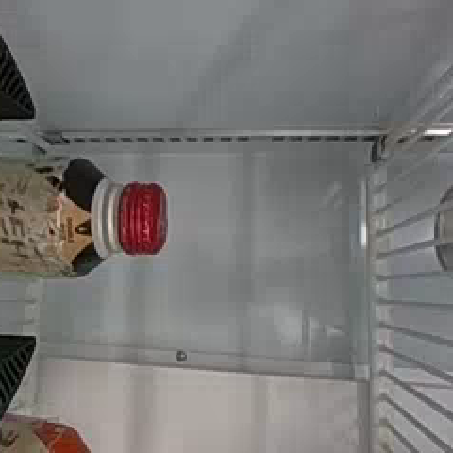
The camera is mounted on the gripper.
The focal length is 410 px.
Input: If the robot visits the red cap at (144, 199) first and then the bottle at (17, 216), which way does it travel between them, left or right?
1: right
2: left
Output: 2
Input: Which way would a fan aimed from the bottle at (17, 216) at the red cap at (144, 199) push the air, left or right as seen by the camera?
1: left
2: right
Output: 2
